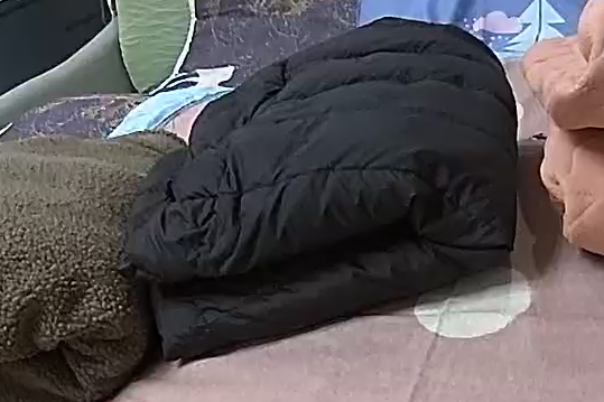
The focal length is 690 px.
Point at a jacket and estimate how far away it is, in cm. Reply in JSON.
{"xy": [349, 183], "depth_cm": 39.2}
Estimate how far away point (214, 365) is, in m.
0.433
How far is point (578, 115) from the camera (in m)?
0.358
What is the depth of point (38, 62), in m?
3.125
